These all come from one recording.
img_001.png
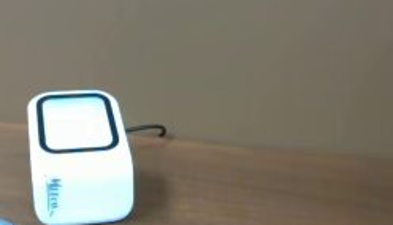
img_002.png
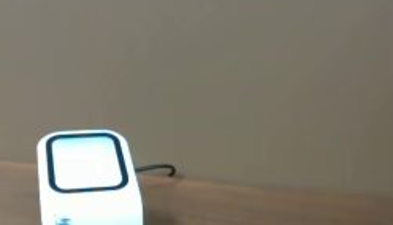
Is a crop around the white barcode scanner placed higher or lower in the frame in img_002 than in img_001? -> lower
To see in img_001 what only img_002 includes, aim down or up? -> up
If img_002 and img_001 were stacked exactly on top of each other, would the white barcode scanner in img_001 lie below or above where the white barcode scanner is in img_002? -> above
